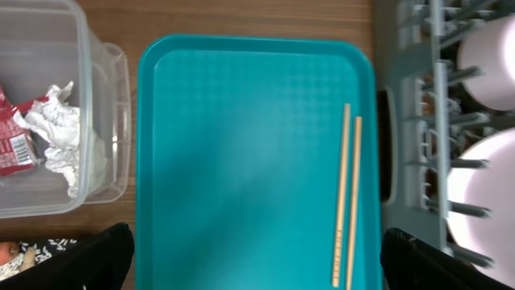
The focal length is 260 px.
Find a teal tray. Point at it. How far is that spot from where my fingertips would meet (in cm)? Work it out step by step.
Where the fingertips would meet: at (255, 238), depth ~ 9.5 cm
Teal tray: at (244, 97), depth ~ 33.9 cm
Ahead = object depth - fingertip depth = 33.9 - 9.5 = 24.4 cm
Right of the fingertips ~ -1.7 cm
Down from the fingertips ~ -9.7 cm
Distance = sqrt(ahead**2 + right**2 + down**2) = sqrt(24.4**2 + (-1.7)**2 + (-9.7)**2) = 26.3 cm
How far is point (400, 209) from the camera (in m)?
0.314
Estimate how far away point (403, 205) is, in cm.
31.0
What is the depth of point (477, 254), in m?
0.285
